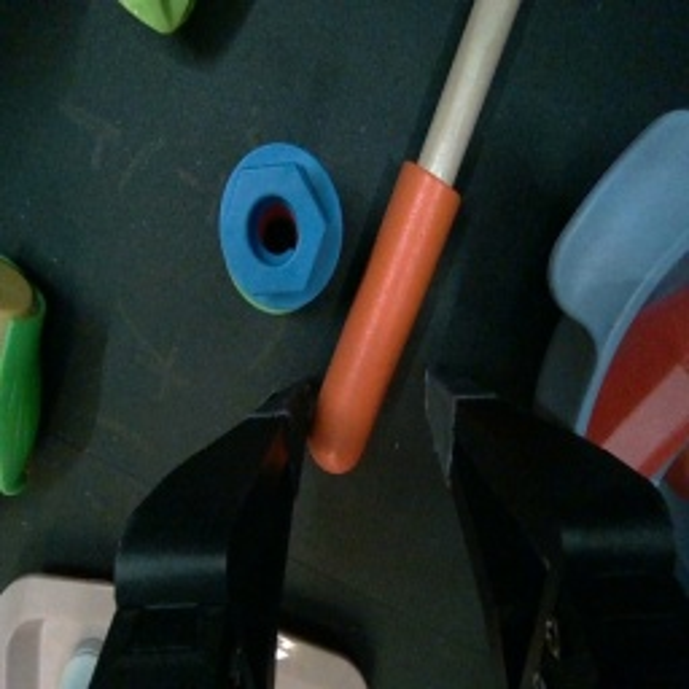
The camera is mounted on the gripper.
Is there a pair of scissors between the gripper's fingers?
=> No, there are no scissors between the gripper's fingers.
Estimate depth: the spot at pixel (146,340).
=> approx. 0.157 m
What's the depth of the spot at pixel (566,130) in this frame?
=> approx. 0.142 m
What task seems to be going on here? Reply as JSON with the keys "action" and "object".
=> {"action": "reaching to grasp", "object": "orange rod-shaped handle with a pale shaft"}
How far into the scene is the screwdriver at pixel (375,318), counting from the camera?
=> approx. 0.134 m
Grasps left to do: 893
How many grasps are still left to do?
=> 893 grasps
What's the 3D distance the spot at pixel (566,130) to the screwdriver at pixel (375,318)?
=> approx. 0.082 m
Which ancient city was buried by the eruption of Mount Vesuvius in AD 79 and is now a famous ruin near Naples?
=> Pompeii
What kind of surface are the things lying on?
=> They are lying on a dark, flat surface with some faint marks on it.
